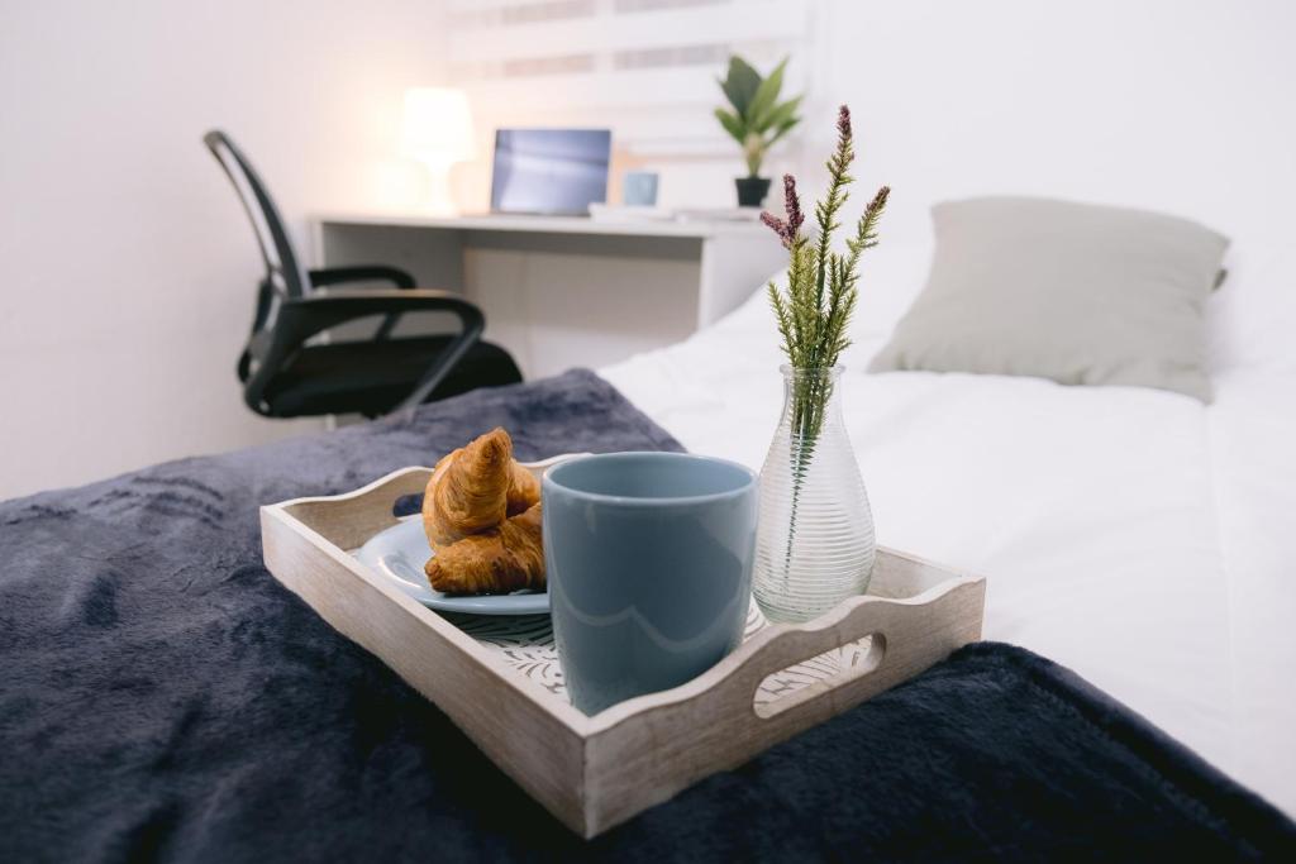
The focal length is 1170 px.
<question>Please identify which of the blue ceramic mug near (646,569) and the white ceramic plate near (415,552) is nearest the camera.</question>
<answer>the blue ceramic mug</answer>
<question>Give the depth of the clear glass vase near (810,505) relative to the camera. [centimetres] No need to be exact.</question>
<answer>64 cm</answer>
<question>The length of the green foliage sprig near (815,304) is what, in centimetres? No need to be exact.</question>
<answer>26 cm</answer>
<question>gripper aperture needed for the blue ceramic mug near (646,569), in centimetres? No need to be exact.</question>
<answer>10 cm</answer>
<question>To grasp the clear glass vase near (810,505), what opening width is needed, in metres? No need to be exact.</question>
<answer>0.06 m</answer>
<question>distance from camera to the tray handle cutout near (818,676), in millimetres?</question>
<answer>629 mm</answer>
